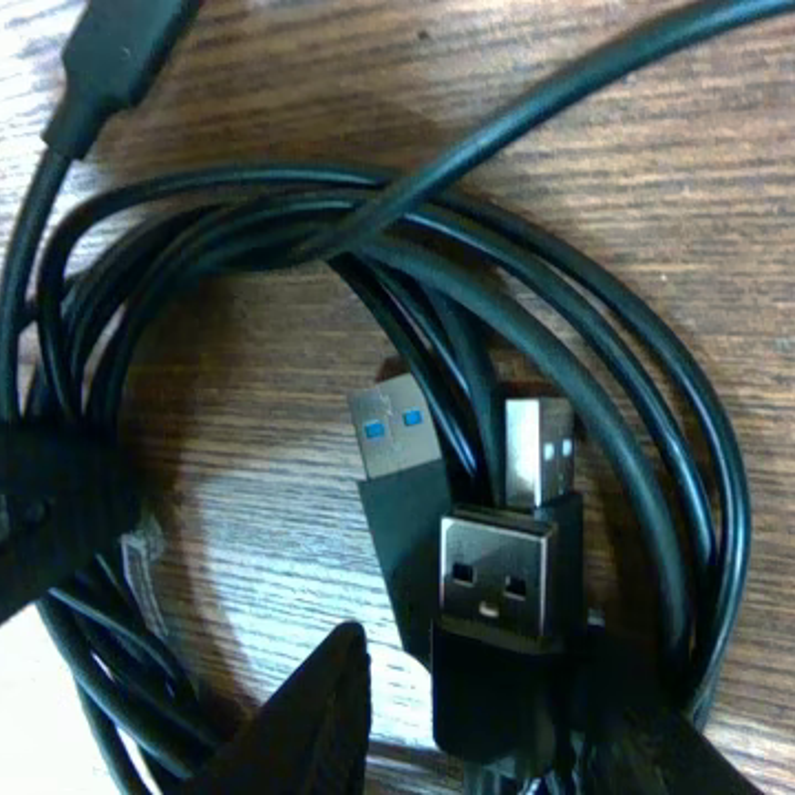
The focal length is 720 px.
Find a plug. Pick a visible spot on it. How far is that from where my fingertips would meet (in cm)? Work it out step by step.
Where the fingertips would meet: at (472, 658), depth ≈ 9.5 cm
Plug: at (124, 34), depth ≈ 9.9 cm
Forward = object depth - fingertip depth = 9.9 - 9.5 = 0.4 cm
Right of the fingertips ≈ -4.9 cm
Down from the fingertips ≈ -8.6 cm
Total distance = √(forward² + right² + down²) = √(0.4² + (-4.9)² + (-8.6)²) = 9.9 cm
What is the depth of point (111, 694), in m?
0.129
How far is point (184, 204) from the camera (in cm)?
11.6
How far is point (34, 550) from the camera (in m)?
0.113
